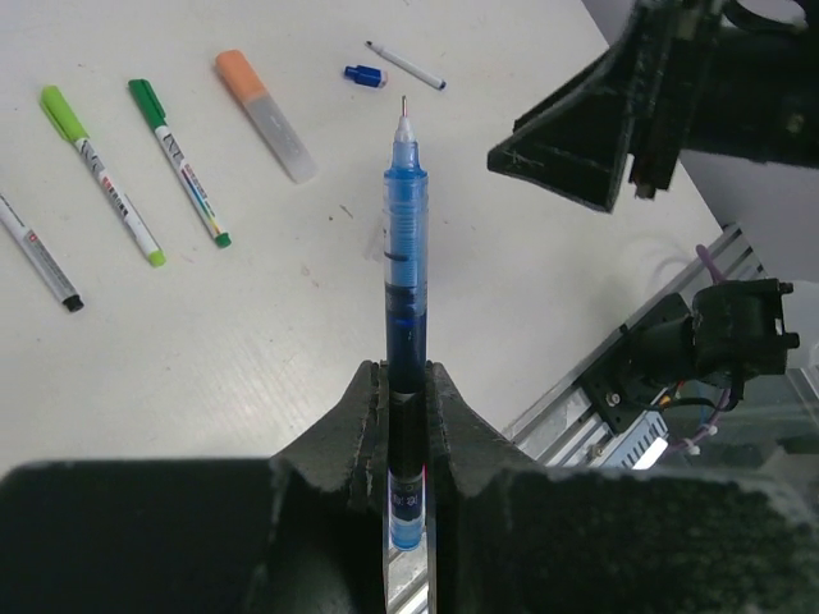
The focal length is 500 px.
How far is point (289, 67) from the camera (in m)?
0.439
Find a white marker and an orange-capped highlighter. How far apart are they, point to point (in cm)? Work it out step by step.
White marker: at (416, 70), depth ≈ 50.1 cm
Orange-capped highlighter: at (234, 67), depth ≈ 39.6 cm
Gap in the image plane ≈ 15.3 cm
Depth gap = 50.1 - 39.6 = 10.5 cm
Straight-line distance = sqrt(gap in the image plane^2 + depth gap^2) = sqrt(15.3^2 + 10.5^2) = 18.6 cm
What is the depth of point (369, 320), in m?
0.409
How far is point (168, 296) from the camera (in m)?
0.346
